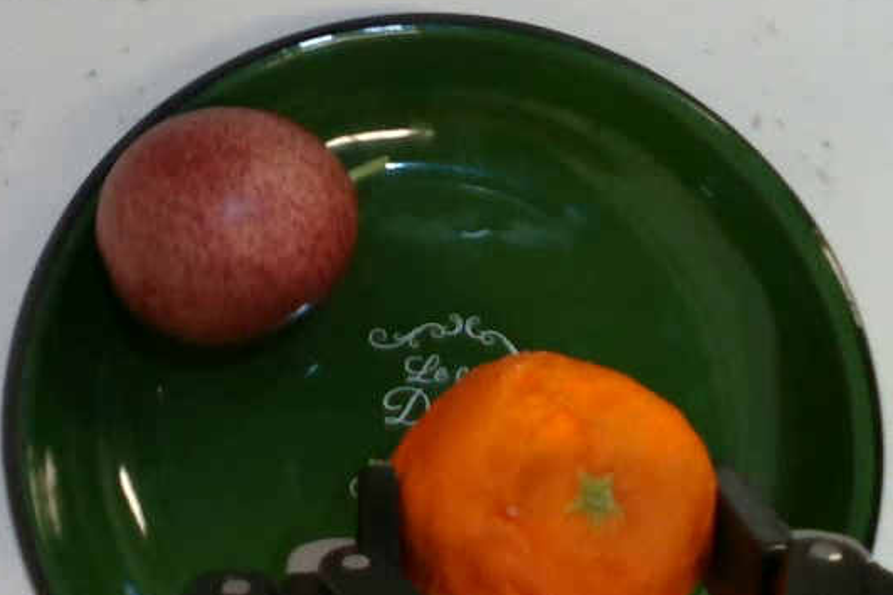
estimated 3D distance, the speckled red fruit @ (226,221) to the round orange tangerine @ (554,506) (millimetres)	118
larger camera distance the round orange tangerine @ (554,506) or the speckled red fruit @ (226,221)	speckled red fruit
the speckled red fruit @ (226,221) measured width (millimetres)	66
